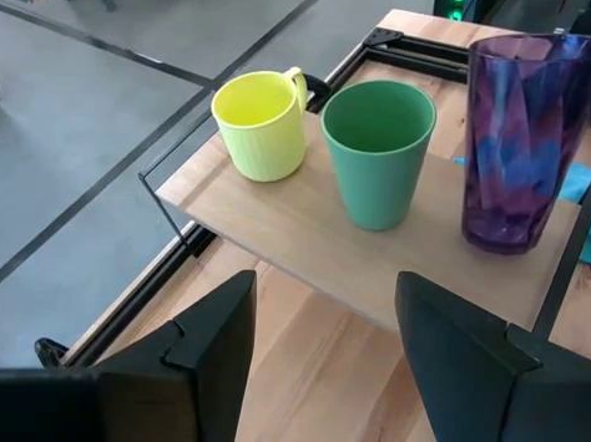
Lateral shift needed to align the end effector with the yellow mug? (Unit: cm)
5.1 to the left
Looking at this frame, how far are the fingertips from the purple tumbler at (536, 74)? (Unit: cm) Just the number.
20.5
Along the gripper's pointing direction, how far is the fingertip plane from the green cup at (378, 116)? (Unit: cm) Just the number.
26.1
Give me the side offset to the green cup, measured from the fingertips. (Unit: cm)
5.9 to the right
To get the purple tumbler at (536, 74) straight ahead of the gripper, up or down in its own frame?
up
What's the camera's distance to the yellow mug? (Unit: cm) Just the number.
43.3
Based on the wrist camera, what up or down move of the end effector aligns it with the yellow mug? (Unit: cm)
2.8 up
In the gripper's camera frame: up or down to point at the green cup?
up
